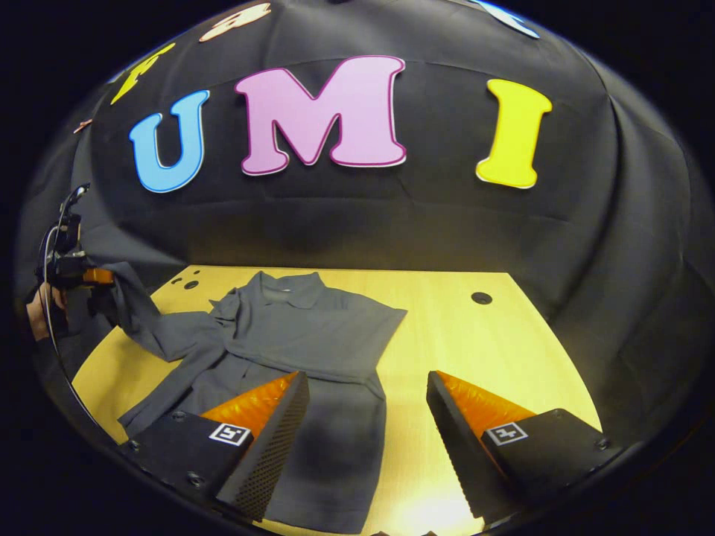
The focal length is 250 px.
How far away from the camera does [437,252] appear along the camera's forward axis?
59.9cm

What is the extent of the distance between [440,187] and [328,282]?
0.386 m

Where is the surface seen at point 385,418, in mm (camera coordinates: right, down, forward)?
(36, 237, 269)

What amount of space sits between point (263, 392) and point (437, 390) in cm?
9.7

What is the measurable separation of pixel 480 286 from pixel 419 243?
214 mm

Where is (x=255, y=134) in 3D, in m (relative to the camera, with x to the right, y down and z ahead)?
(-0.225, -0.330, 0.407)

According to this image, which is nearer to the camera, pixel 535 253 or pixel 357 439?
pixel 357 439

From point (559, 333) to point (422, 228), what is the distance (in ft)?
2.125

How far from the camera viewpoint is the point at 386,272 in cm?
66.4

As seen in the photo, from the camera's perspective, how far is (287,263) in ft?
2.220

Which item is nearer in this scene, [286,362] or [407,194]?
[286,362]

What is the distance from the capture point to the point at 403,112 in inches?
14.15

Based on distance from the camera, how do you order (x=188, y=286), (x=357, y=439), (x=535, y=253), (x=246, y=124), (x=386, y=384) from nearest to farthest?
(x=357, y=439), (x=386, y=384), (x=246, y=124), (x=535, y=253), (x=188, y=286)

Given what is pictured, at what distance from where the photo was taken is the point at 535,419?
0.055m

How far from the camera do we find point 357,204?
1.708 ft

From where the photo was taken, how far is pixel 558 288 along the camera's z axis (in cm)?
56.9

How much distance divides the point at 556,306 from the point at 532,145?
2.018ft

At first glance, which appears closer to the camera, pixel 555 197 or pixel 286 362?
pixel 286 362

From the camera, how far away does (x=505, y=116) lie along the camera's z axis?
317 millimetres

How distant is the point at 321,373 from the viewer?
33.9 cm

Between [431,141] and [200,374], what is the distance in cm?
64.2

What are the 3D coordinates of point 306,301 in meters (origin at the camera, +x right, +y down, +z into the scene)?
(-0.118, 0.088, 0.538)

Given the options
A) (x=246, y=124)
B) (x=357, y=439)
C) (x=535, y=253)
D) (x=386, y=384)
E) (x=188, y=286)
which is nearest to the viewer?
(x=357, y=439)
